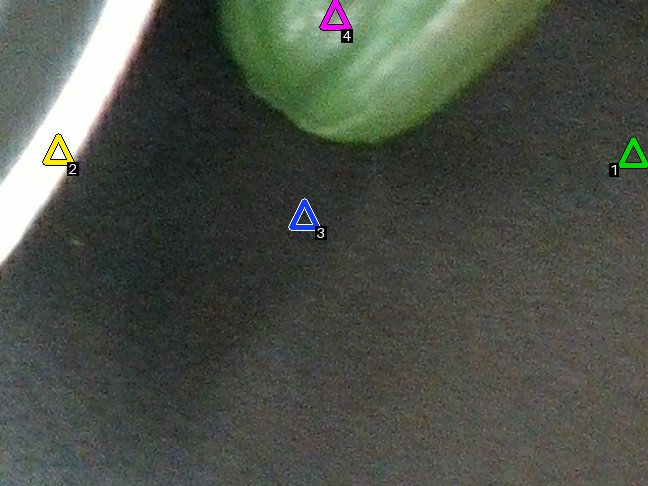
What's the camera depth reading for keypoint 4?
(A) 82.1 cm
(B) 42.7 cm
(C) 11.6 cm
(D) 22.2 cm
C
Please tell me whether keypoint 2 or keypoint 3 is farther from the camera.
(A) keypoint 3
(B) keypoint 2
A
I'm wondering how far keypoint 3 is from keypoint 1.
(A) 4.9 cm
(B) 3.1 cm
A
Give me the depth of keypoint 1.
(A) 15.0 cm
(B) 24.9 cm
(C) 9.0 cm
A
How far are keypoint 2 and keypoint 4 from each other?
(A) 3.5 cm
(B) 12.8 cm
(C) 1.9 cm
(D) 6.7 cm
A
